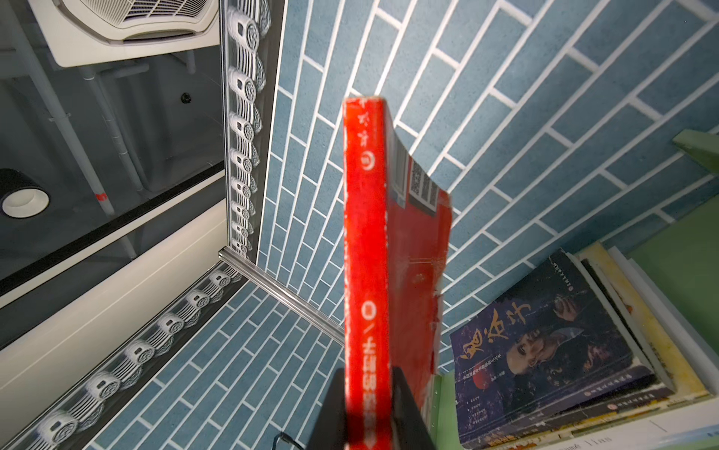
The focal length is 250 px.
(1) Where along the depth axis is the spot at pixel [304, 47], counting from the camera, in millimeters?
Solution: 366
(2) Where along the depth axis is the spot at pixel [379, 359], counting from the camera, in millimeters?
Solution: 70
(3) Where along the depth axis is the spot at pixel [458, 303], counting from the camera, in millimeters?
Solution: 540
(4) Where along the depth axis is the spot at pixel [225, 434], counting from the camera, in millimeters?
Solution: 582
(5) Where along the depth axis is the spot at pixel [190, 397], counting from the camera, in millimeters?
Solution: 590
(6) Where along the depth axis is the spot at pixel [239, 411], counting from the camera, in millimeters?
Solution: 615
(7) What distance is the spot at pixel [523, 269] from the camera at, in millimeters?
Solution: 429
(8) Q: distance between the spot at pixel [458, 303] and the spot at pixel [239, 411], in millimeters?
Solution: 575
